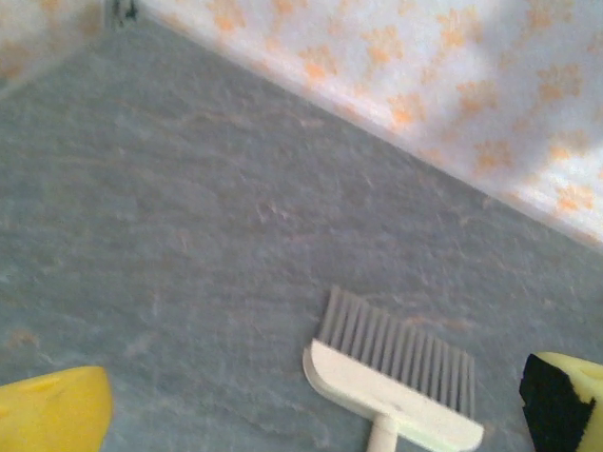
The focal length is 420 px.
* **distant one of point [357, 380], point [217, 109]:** point [217, 109]
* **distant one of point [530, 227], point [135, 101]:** point [530, 227]
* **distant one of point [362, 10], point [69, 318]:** point [362, 10]
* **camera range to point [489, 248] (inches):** 21
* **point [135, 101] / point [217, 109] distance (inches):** 4
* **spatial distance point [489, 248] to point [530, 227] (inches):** 4
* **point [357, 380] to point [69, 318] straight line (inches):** 9
